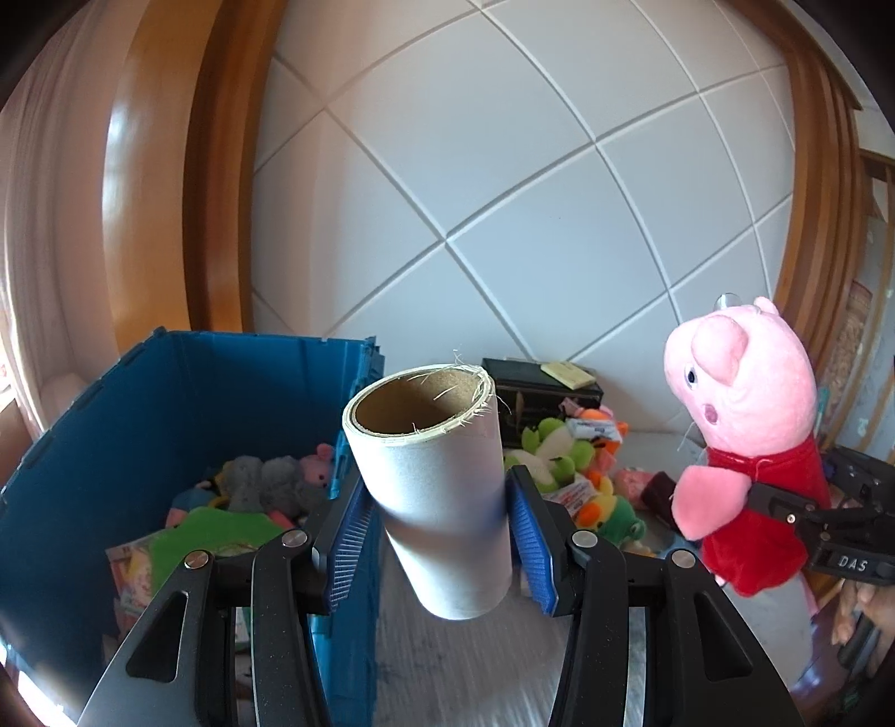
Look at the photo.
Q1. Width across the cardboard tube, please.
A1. roughly 4.0 cm

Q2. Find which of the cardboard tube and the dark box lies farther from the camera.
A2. the dark box

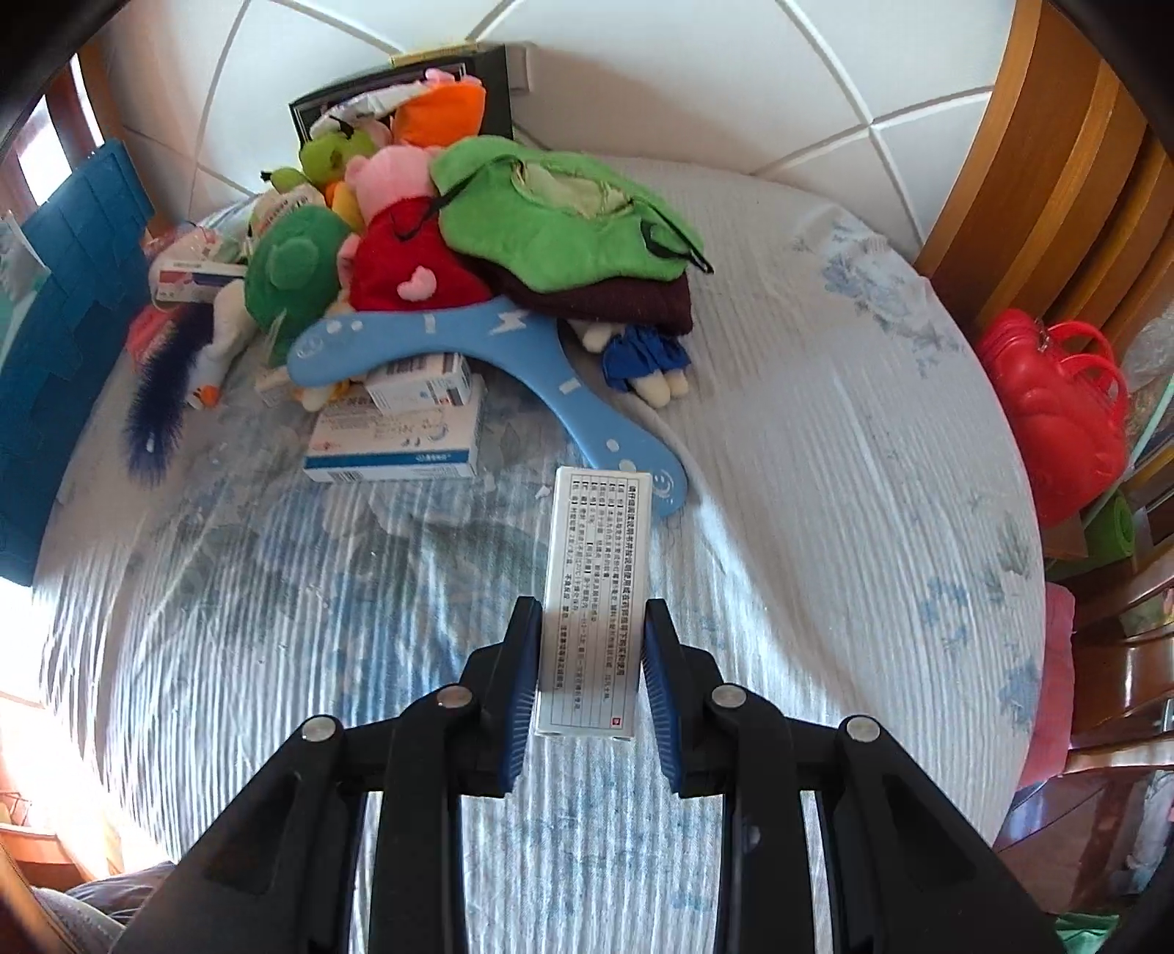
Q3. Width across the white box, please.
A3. roughly 2.6 cm

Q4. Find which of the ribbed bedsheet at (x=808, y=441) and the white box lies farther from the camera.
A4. the ribbed bedsheet

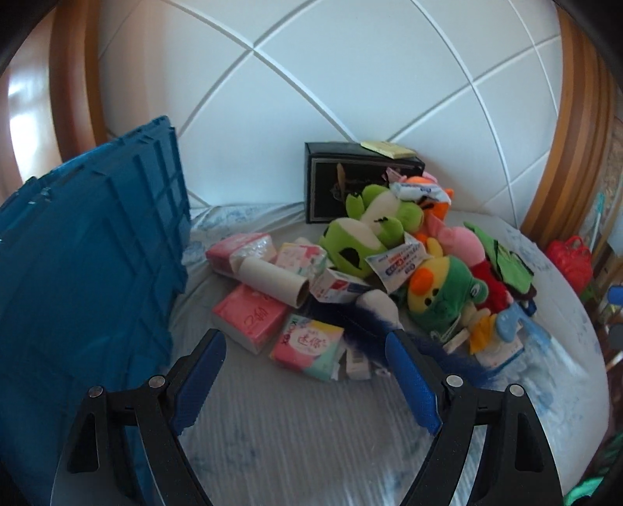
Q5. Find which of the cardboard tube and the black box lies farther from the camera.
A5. the black box

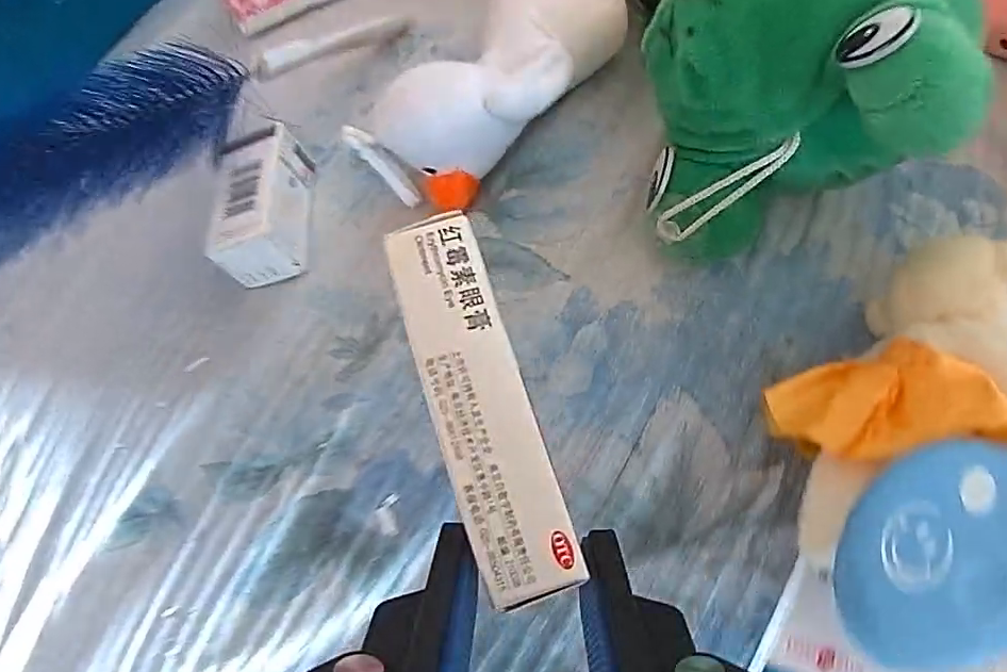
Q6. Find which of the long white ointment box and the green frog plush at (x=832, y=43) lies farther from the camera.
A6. the green frog plush

